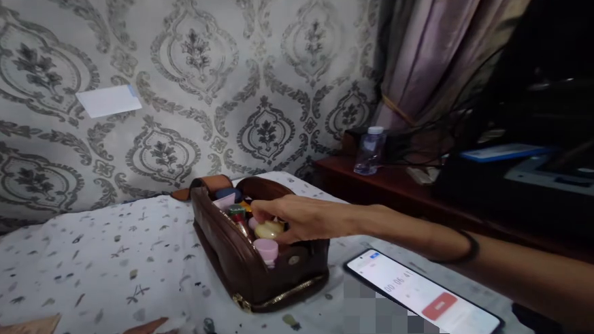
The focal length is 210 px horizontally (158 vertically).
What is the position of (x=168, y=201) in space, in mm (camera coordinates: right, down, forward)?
(-379, 141, 565)

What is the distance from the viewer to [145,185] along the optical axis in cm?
56.7

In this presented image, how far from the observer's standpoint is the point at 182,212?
1.708 feet

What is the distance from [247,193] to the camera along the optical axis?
499mm

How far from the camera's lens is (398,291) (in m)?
0.382

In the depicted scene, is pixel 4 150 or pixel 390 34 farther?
pixel 390 34

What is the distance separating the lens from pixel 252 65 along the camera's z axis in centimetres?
59.8

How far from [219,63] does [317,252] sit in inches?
23.67

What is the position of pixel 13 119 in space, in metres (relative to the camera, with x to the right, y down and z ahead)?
(-0.611, -0.148, 0.306)

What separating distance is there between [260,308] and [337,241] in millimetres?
233

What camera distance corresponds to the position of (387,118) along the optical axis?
1003 millimetres

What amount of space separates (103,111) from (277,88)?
49.5 centimetres

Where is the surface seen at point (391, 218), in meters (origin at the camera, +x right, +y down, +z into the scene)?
(0.085, 0.067, 0.250)

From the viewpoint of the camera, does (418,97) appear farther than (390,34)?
Yes

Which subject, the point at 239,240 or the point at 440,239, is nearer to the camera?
the point at 440,239

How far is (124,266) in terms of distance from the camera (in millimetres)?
341

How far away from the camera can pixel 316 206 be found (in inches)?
10.59

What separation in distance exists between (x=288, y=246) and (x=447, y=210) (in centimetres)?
42.5

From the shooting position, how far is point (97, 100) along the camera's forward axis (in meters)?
0.397

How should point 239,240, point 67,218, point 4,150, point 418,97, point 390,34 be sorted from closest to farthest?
1. point 239,240
2. point 4,150
3. point 67,218
4. point 390,34
5. point 418,97

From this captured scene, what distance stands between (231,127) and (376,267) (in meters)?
0.550

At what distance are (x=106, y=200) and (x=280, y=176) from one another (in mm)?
577

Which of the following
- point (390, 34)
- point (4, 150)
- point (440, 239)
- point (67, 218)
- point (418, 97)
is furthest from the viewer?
point (418, 97)
